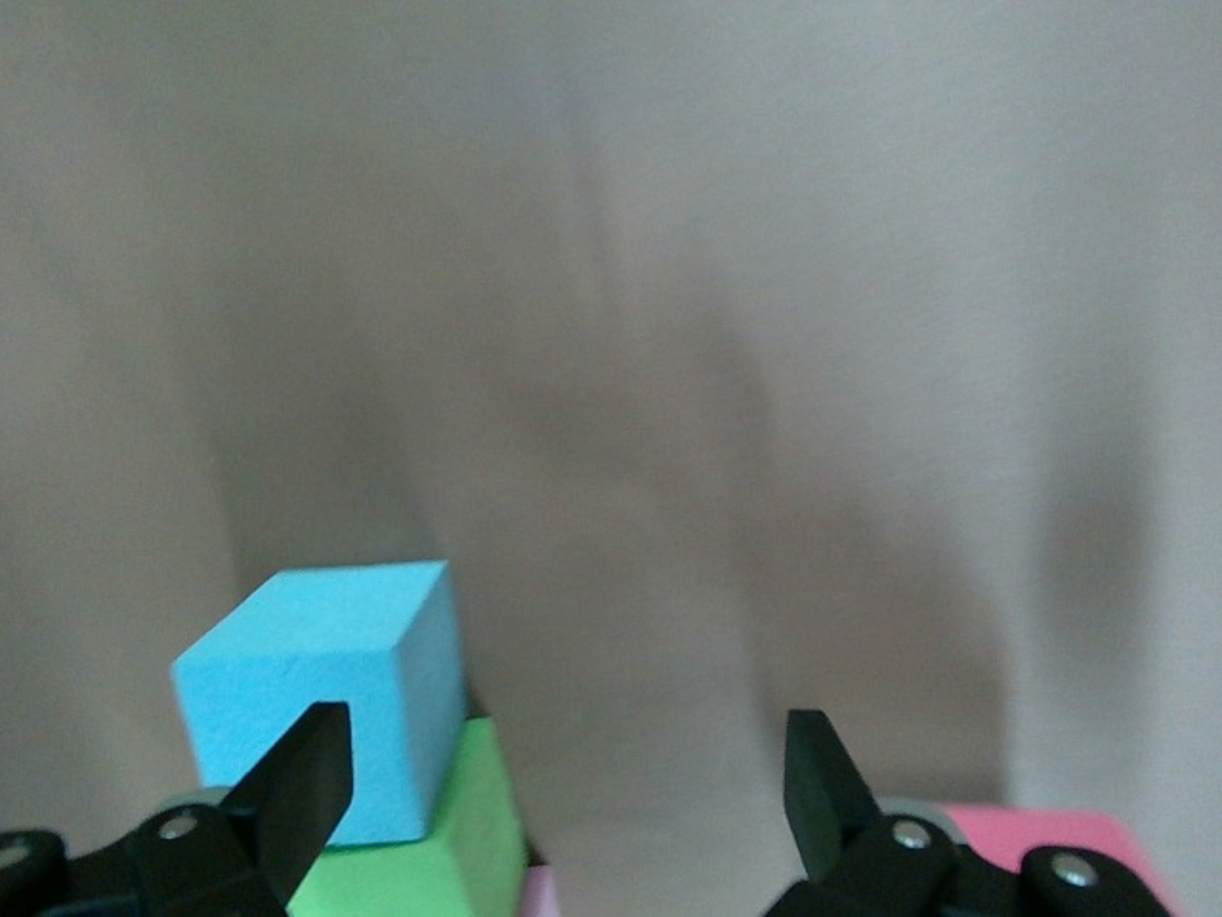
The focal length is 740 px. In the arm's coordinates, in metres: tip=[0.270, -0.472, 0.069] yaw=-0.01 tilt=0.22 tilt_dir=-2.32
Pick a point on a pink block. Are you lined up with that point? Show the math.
Pink block: at (537, 889)
Spot straight below the gripper: (619, 601)
Offset right in the picture ~ -0.032 m
Offset up in the picture ~ -0.111 m
Picture right, in the arm's axes = (cos(yaw), sin(yaw)) = (cos(-0.01), sin(-0.01)) = (1.000, -0.010)
Picture up, in the arm's axes = (-sin(yaw), cos(yaw)) = (0.010, 1.000)
Move = offset right * picture right + offset up * picture up = -0.032 * (1.000, -0.010) + (-0.111) * (0.010, 1.000) = (-0.033, -0.111) m
Goal = tip + move = (0.270, -0.472) + (-0.033, -0.111) = (0.237, -0.583) m
Distance to move = sqrt((-0.033)**2 + (-0.111)**2) = 0.116 m
Lined up (within 0.02 m)? 0.116 >= 0.02, so no
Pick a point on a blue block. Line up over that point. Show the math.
Blue block: at (358, 635)
Spot straight below the gripper: (619, 601)
Offset right in the picture ~ -0.063 m
Offset up in the picture ~ 0.010 m (measured parallel to the ground, though from here the point appears below the landing spot)
Picture right, in the arm's axes = (cos(yaw), sin(yaw)) = (cos(-0.01), sin(-0.01)) = (1.000, -0.010)
Picture up, in the arm's axes = (-sin(yaw), cos(yaw)) = (0.010, 1.000)
Move = offset right * picture right + offset up * picture up = -0.063 * (1.000, -0.010) + 0.010 * (0.010, 1.000) = (-0.063, 0.011) m
Goal = tip + move = (0.270, -0.472) + (-0.063, 0.011) = (0.207, -0.461) m
Distance to move = sqrt((-0.063)**2 + 0.011**2) = 0.064 m
Lined up to begin with (within 0.02 m)? 0.064 >= 0.02, so no
